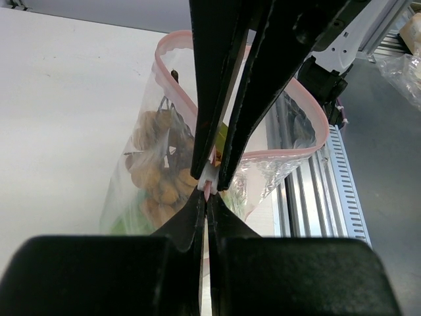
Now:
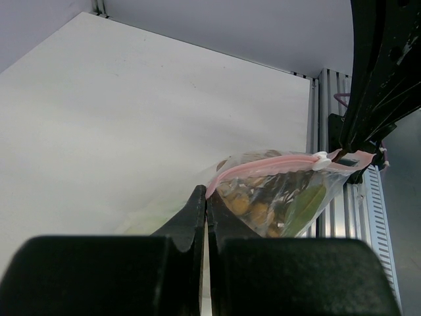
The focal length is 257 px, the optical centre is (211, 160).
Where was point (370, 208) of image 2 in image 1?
[335, 169]
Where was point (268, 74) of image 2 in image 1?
hidden
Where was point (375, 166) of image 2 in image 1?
[335, 126]
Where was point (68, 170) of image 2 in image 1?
[8, 193]
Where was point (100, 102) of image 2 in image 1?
[33, 109]
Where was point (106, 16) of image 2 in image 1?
[24, 8]
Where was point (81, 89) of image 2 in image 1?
[8, 98]
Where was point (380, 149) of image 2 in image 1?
[337, 107]
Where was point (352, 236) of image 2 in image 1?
[323, 200]
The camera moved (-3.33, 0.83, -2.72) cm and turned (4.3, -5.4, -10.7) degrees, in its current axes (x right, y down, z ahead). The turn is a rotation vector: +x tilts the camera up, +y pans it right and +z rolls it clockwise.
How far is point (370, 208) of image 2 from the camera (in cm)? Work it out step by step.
In image 1: (335, 169)
Lens distortion: small
With the camera's turn undone = (335, 169) rotated by (-4.3, 5.4, 10.7) degrees = (362, 216)
Shift in x = 362 - 370 = -8 px, too small to triangulate
Depth by eye ≈ 51.1 cm
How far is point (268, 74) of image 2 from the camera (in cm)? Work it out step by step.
In image 1: hidden, so can't triangulate
Depth by eye ≈ 72.6 cm
